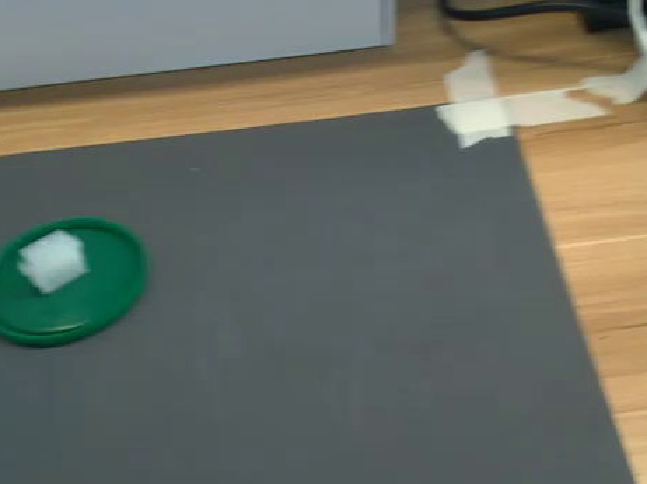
Q1. If the green lid were dragged vertically to the bottom of the photo, would the bottom-right quarter contain it?
A1. No

Q2. If the white terminal and the green lid were each packed in a box cut exactly to size, which box would the green lid go into, the smaller box or the bigger box?
A2. The bigger box

Q3. To centre the white terminal in a zoomed-in view, which direction should the view window pan, right or left?
A3. Left

